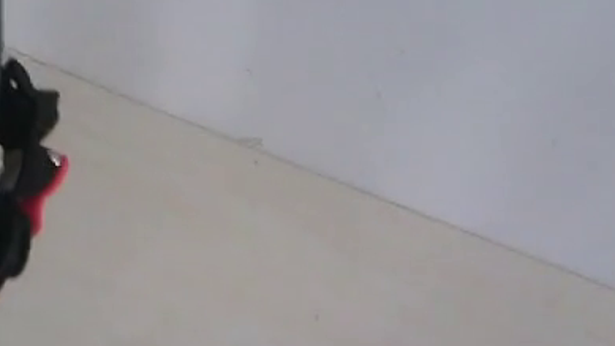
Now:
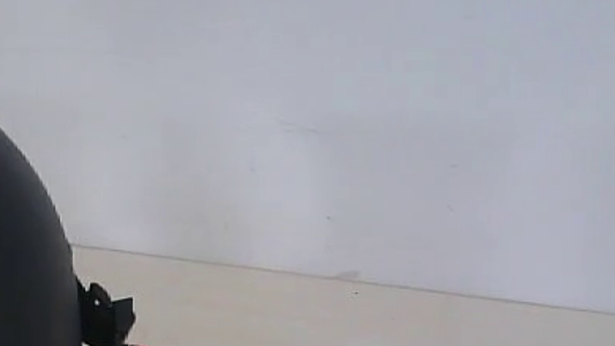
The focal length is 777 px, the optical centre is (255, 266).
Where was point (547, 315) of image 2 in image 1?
[438, 228]
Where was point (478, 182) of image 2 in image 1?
[417, 75]
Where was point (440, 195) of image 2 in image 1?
[374, 78]
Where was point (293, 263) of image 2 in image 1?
[196, 113]
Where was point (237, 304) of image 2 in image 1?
[127, 143]
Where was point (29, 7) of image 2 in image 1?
out of view
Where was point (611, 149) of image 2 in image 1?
[559, 74]
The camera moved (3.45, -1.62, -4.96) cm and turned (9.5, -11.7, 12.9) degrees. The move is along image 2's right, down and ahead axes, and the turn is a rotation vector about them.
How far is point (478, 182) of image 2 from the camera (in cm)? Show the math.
In image 1: (417, 75)
Lens distortion: small
Corrected for the turn = (417, 75) rotated by (-9.5, 11.7, -12.9) degrees = (548, 149)
Parallax in x = 548 - 478 = 70 px
Pixels from centre = 548 - 255 = 293 px
Depth = (focal length * move right - pixels from centre * move ahead) / parallax = (777 * 3.45 - 293 * (-4.96)) / 70 = (2680.65 - (-1453.28)) / 70 = 4133.93 / 70 = 59.1 cm
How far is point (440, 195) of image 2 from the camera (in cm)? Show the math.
In image 1: (374, 78)
Lens distortion: small
Corrected for the turn = (374, 78) rotated by (-9.5, 11.7, -12.9) degrees = (504, 164)
Parallax in x = 504 - 440 = 64 px
Pixels from centre = 504 - 255 = 249 px
Depth = (focal length * move right - pixels from centre * move ahead) / parallax = (777 * 3.45 - 249 * (-4.96)) / 64 = (2680.65 - (-1235.04)) / 64 = 3915.69 / 64 = 61.2 cm
